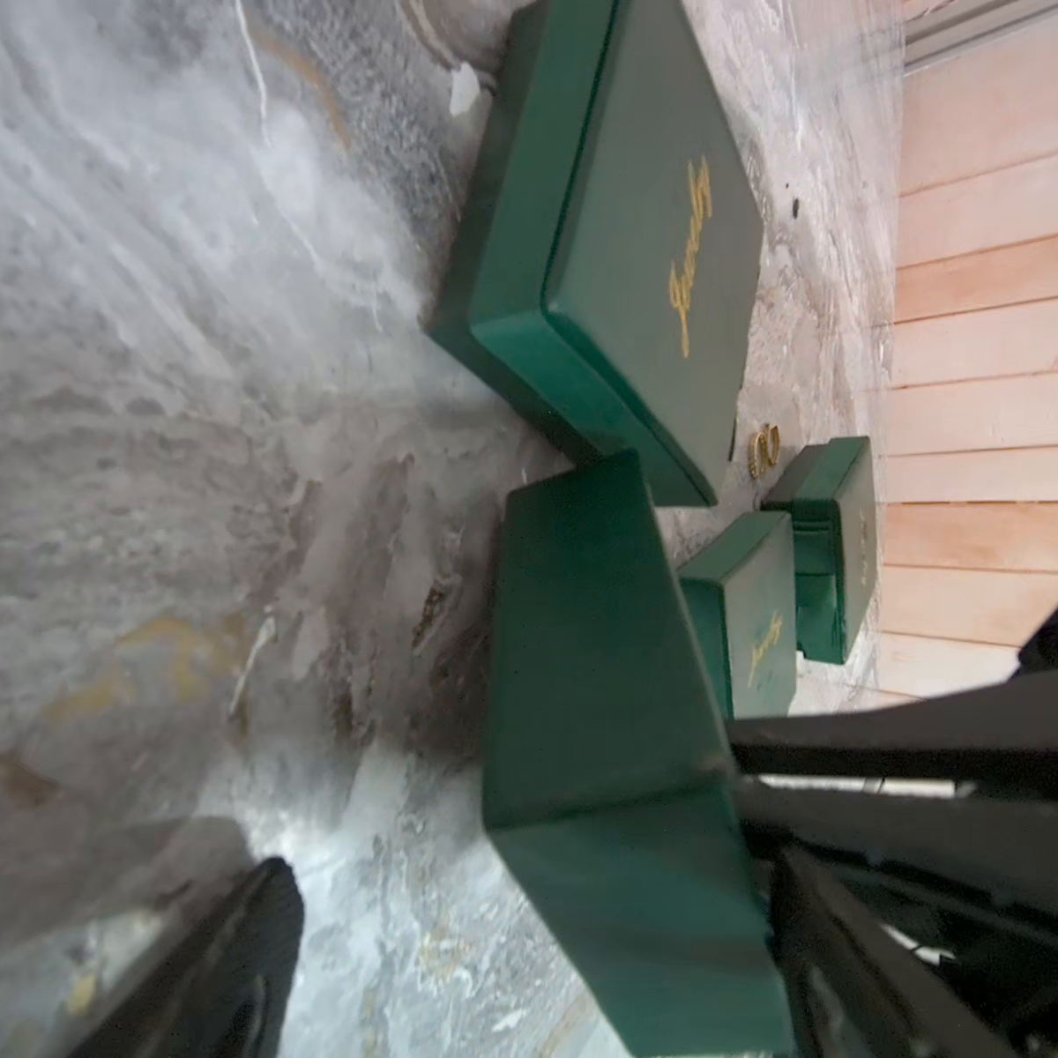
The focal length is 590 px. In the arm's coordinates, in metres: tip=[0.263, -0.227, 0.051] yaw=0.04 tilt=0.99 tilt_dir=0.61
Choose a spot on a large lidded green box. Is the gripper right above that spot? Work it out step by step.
Large lidded green box: pixel (647, 230)
Going straight down, the gripper lands at: (391, 815)
Error right in the image: about 0.033 m
Error up in the image: about 0.109 m
Image right, in the arm's axes = (cos(yaw), sin(yaw)) = (cos(0.04), sin(0.04)) = (0.999, 0.040)
Image up, in the arm's axes = (-sin(yaw), cos(yaw)) = (-0.040, 0.999)
Move = error right * image right + error up * image up = 0.033 * (0.999, 0.040) + 0.109 * (-0.040, 0.999) = (0.029, 0.110) m
Goal = tip + move = (0.263, -0.227) + (0.029, 0.110) = (0.292, -0.117) m
Length of the move = sqrt(0.029^2 + 0.110^2) = 0.114 m
Lined up (within 0.02 m)? 0.114 >= 0.02, so no
